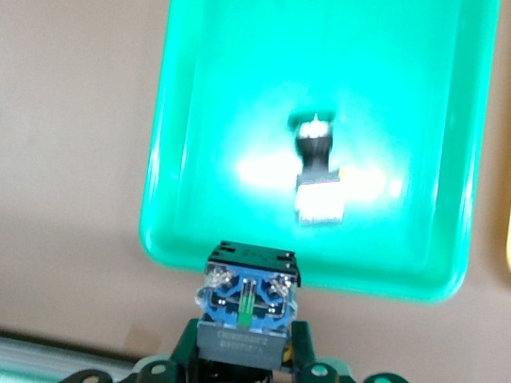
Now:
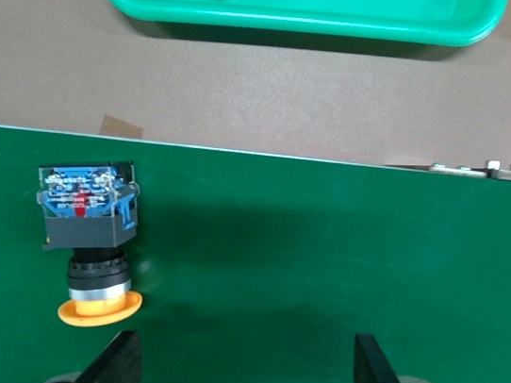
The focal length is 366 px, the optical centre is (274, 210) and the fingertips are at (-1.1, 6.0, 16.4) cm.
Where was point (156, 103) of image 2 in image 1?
[175, 318]
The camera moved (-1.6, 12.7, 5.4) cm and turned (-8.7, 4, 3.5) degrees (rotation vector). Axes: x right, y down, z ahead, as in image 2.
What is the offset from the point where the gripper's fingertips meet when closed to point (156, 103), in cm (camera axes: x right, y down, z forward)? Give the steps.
Same point in image 1: (175, 318)
Lens distortion: small
Corrected for the turn = (175, 318) rotated by (8.7, -4, -3.5) degrees = (156, 268)
Shift in y = 268 − 103 = 165 px
Pixels from centre = 268 − 210 = 58 px
Depth = (focal length × move down − pixels from centre × move ahead) ÷ shift = (366 × 12.7 − 58 × 5.4) ÷ 165 = (4648.2 − 313.2) ÷ 165 = 4335 ÷ 165 = 26.3 cm
Right of the camera = (x − centre x) × depth ÷ focal length = (156 − 274) × 26.3 ÷ 366 = -8.5 cm
Down from the camera = (y − centre y) × depth ÷ focal length = (103 − 210) × 26.3 ÷ 366 = -7.7 cm
From the fingertips = (right, down, depth) − fingertips = (-8.5, -7.7, 26.3) − (-1.1, 6.0, 16.4) = (-7.4, -13.7, 9.9) cm
Would closing now pinch that exact spot? no
